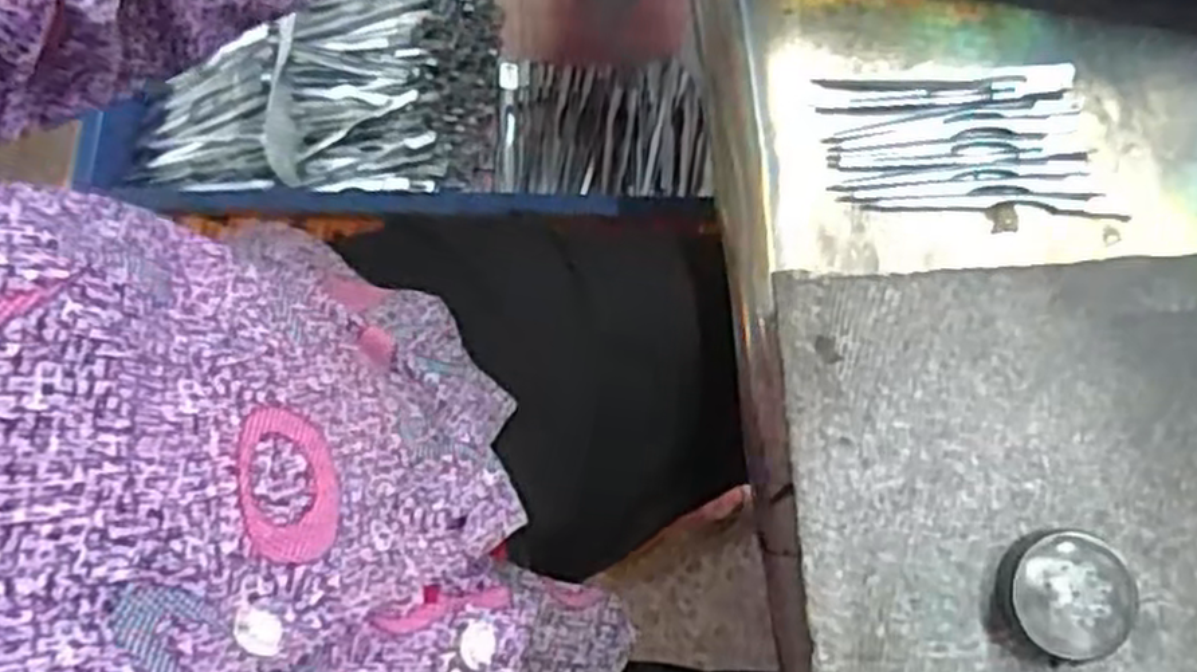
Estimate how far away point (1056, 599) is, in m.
0.297
